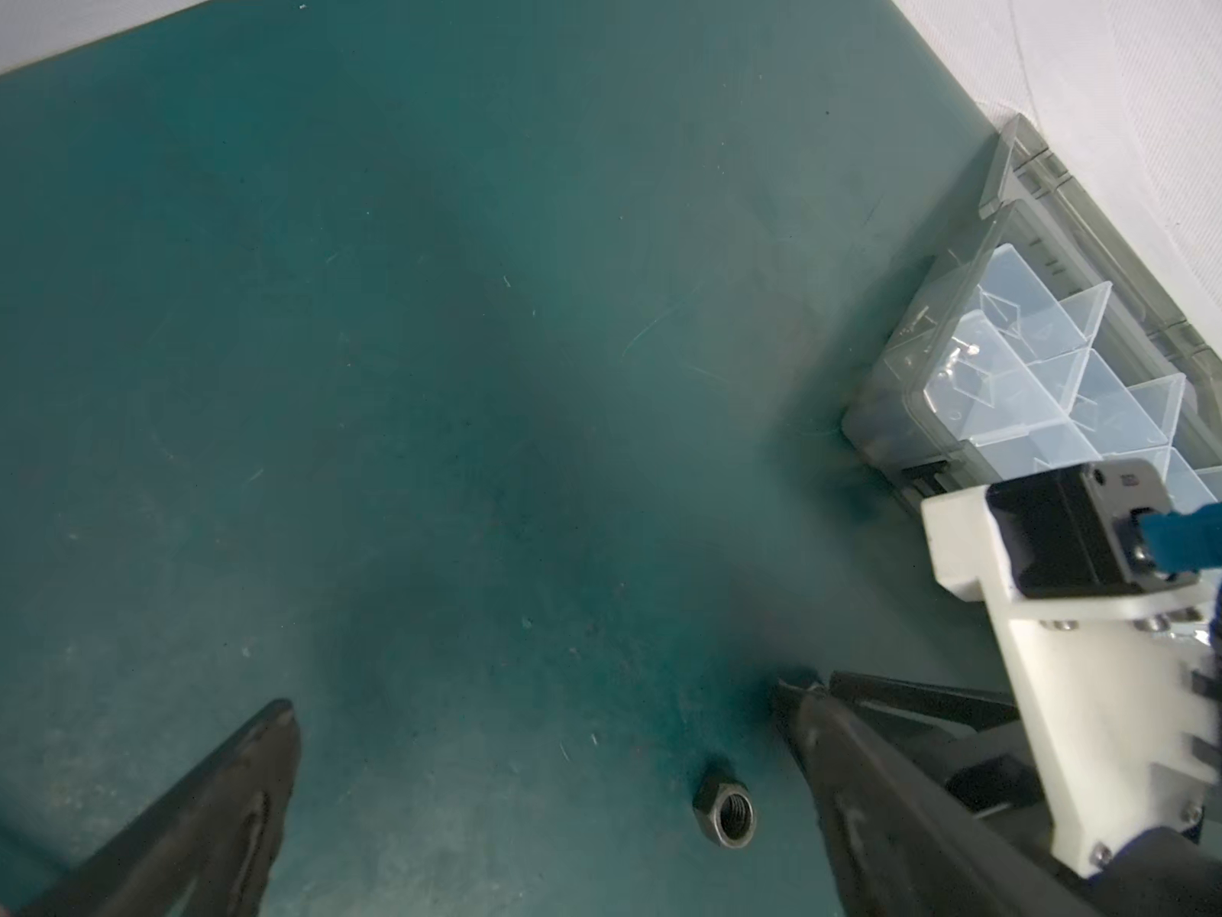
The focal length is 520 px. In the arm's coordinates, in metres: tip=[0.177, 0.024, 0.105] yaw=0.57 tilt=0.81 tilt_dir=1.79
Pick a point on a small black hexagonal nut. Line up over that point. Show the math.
Small black hexagonal nut: at (725, 813)
Going straight down, the gripper lands at: (450, 676)
Error right in the picture ≈ 0.111 m
Error up in the picture ≈ -0.052 m
Picture right, in the arm's axes = (cos(yaw), sin(yaw)) = (cos(0.57), sin(0.57)) = (0.842, 0.540)
Picture up, in the arm's axes = (-sin(yaw), cos(yaw)) = (-0.540, 0.842)
Move = error right · picture right + error up · picture up = 0.111 · (0.842, 0.540) + (-0.052) · (-0.540, 0.842) = (0.122, 0.016) m
Target = tip + move = (0.177, 0.024) + (0.122, 0.016) = (0.299, 0.040) m
Length of the move = √(0.122² + 0.016²) = 0.123 m
Lined up before the move (within 0.02 m)? 0.123 ≥ 0.02, so no
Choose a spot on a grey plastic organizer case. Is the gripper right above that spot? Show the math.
Grey plastic organizer case: at (892, 397)
Going straight down, the gripper lands at: (450, 676)
Error right in the picture ≈ 0.201 m
Error up in the picture ≈ 0.111 m
Picture right, in the arm's axes = (cos(yaw), sin(yaw)) = (cos(0.57), sin(0.57)) = (0.842, 0.540)
Picture up, in the arm's axes = (-sin(yaw), cos(yaw)) = (-0.540, 0.842)
Move = error right · picture right + error up · picture up = 0.201 · (0.842, 0.540) + 0.111 · (-0.540, 0.842) = (0.109, 0.202) m
Target = tip + move = (0.177, 0.024) + (0.109, 0.202) = (0.286, 0.226) m
Length of the move = √(0.109² + 0.202²) = 0.230 m
Lined up (within 0.02 m)? 0.230 ≥ 0.02, so no
